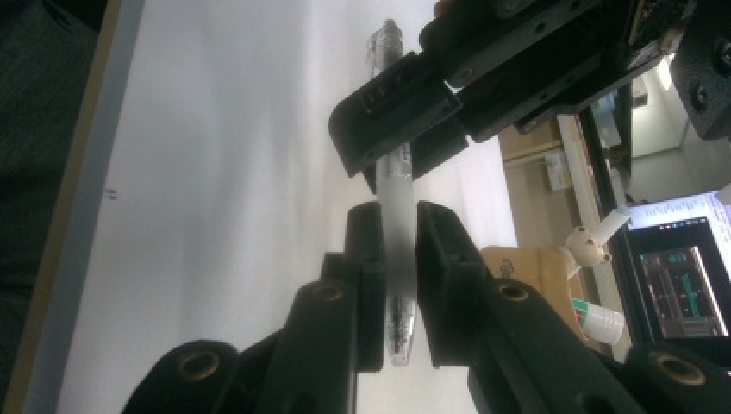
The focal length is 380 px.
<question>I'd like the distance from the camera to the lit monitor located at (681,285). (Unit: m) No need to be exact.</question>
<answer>~1.46 m</answer>
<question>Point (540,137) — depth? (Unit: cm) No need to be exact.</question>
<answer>~159 cm</answer>
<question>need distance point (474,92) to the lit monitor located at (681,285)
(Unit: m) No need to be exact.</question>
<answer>~1.82 m</answer>
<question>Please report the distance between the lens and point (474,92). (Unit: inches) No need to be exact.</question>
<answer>~6 in</answer>
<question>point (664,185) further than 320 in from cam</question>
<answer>No</answer>
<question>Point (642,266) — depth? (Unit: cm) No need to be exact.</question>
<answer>~154 cm</answer>
